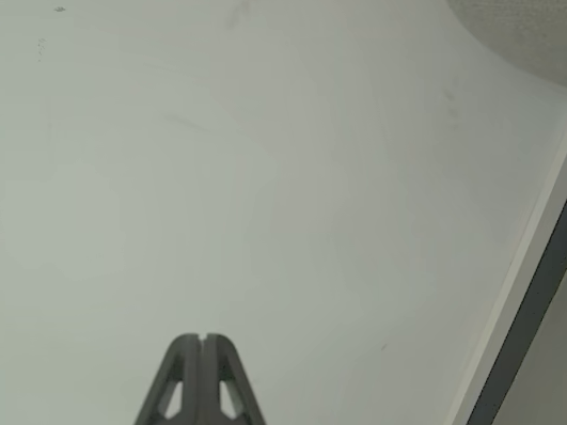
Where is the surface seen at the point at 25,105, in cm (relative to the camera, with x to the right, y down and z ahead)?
(-25.0, -10.6, 49.9)

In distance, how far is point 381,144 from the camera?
0.591m

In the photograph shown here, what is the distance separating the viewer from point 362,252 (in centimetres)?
62.7

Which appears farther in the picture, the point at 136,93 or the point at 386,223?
the point at 386,223

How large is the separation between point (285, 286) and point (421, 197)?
0.592 ft

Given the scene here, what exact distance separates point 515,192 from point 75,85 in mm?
492

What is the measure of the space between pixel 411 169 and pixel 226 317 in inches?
10.45

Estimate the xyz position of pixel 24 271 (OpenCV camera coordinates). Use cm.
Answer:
(-29.0, 6.2, 54.7)

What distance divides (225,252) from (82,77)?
23.0 cm

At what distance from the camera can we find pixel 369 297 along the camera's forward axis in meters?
0.649

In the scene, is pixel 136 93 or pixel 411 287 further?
pixel 411 287

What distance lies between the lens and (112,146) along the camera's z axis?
0.530 metres

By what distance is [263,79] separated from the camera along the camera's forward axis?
1.782ft

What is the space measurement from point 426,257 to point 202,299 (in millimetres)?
271

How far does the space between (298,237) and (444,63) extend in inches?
8.86

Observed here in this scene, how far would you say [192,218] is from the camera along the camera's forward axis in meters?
0.570

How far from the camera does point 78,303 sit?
1.875 feet

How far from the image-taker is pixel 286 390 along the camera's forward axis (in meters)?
0.669

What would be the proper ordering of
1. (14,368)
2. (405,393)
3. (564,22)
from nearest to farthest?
(564,22) < (14,368) < (405,393)

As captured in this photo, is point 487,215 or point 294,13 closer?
point 294,13

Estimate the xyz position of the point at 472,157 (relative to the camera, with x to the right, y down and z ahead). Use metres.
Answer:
(0.202, -0.057, 0.619)

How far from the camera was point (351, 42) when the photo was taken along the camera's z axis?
1.809 feet

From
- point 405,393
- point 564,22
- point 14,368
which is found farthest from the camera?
point 405,393
